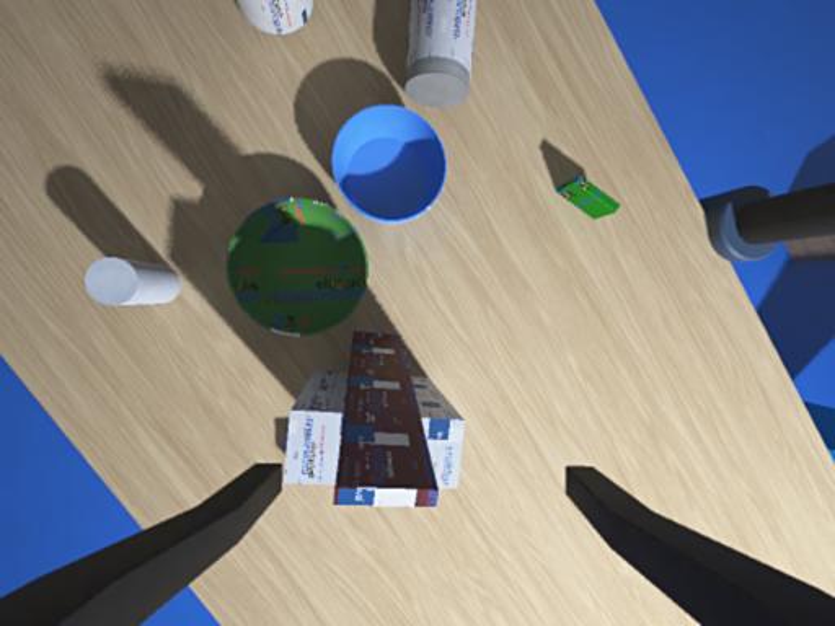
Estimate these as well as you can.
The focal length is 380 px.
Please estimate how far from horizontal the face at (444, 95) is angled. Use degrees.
about 90 degrees
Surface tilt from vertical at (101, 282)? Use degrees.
about 90 degrees
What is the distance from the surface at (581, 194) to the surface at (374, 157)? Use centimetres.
about 22.5 cm
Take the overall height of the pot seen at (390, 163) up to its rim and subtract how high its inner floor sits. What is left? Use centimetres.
about 4.4 cm
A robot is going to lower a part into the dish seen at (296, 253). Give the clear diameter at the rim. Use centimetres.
about 12.4 cm
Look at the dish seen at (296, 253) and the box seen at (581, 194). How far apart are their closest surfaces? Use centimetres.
about 22.8 cm
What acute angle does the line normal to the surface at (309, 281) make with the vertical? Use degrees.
about 0 degrees
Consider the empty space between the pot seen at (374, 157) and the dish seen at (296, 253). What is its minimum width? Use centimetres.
about 1.1 cm
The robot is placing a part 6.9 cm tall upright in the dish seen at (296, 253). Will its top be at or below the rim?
no
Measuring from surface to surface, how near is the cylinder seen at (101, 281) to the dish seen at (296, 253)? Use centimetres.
about 5.8 cm
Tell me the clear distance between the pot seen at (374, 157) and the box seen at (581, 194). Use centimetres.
about 13.9 cm
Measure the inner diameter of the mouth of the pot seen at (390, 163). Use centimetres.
about 10.5 cm
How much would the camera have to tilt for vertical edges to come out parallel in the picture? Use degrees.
about 81 degrees
